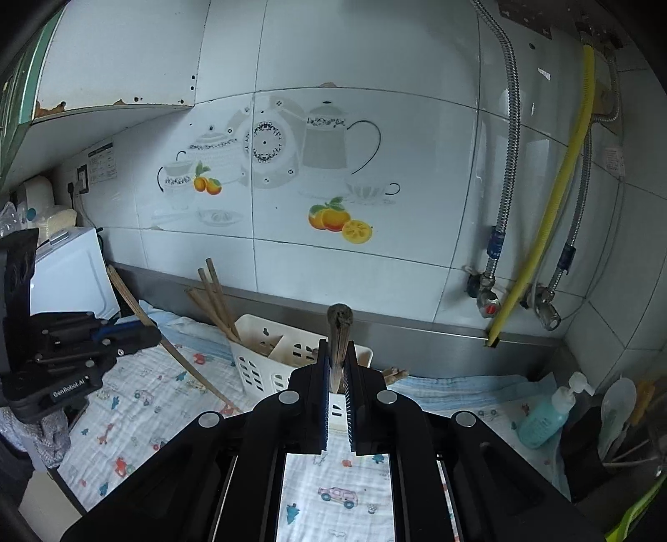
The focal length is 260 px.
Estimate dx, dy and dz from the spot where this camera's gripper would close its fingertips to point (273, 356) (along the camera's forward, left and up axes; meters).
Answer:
(0.208, 0.082, -0.064)

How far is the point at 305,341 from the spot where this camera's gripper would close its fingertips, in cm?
23.5

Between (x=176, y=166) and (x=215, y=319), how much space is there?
314mm

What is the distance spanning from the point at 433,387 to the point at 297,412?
0.45 meters

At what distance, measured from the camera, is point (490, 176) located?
0.29 meters

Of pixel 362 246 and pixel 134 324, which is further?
pixel 362 246

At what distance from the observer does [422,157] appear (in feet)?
1.01

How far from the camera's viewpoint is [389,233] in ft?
1.23

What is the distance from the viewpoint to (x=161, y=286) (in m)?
0.51

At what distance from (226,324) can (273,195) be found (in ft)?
0.68

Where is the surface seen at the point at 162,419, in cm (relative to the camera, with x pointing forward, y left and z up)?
(31.9, 28.8, -23.0)

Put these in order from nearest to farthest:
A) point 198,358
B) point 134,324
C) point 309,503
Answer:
point 134,324 < point 309,503 < point 198,358

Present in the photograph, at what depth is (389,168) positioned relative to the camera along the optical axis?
1.076 ft

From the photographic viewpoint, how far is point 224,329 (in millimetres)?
316

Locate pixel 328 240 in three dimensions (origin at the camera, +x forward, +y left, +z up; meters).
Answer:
(0.401, 0.006, 0.068)

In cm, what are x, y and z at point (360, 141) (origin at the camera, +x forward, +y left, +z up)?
(31.7, -3.9, 19.8)

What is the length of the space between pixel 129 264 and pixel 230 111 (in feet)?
1.65

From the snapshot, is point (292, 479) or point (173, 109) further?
point (173, 109)

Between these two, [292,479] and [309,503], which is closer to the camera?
[309,503]

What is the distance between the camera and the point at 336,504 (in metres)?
0.25

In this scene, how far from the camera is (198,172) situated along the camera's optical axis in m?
0.38

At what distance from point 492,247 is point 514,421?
0.34 metres

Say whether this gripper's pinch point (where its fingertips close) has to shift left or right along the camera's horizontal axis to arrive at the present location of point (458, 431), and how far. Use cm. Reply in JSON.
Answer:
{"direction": "right", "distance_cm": 3.4}

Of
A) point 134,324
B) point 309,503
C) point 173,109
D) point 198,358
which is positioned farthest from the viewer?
point 198,358

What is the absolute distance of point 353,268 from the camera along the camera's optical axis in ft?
1.36

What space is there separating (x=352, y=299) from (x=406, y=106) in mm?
322

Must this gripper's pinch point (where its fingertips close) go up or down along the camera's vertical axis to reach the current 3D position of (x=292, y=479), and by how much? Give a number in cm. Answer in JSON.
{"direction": "down", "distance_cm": 23.5}
